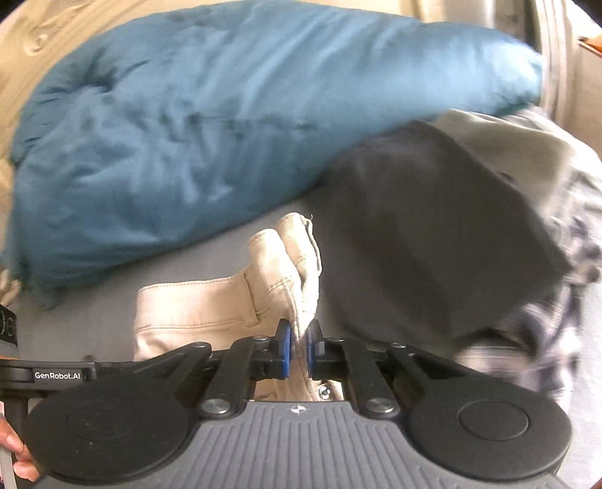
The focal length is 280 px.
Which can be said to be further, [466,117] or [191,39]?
[191,39]

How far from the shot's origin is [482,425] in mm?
45

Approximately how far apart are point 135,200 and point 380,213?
1.068 feet

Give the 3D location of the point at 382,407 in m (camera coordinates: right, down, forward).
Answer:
(0.019, 0.034, 0.057)

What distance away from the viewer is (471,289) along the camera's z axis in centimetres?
20.4

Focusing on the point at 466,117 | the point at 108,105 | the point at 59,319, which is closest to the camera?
the point at 466,117

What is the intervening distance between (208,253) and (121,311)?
7.05 inches

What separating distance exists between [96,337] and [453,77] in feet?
2.34

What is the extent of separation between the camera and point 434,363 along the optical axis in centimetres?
7.7

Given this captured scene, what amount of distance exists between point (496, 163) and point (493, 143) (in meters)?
0.03

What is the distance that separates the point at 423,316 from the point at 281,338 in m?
0.17

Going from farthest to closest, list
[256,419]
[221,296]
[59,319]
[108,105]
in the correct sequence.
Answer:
1. [59,319]
2. [108,105]
3. [221,296]
4. [256,419]

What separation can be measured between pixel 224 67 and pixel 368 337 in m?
0.42

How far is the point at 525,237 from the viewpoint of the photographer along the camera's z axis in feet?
0.54

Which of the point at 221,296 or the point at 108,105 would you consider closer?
the point at 221,296

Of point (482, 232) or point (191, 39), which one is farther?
point (191, 39)

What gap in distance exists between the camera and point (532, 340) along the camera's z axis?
17.3 cm

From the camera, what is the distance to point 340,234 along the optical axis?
0.31m

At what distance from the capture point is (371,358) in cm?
8.5

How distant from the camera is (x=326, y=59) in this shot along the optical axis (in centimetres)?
33.8

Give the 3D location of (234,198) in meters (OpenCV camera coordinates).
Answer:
(-0.089, -0.084, 0.380)

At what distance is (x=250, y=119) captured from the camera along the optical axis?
34.0 cm

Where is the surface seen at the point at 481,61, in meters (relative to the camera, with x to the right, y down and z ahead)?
(0.317, -0.346, 0.328)
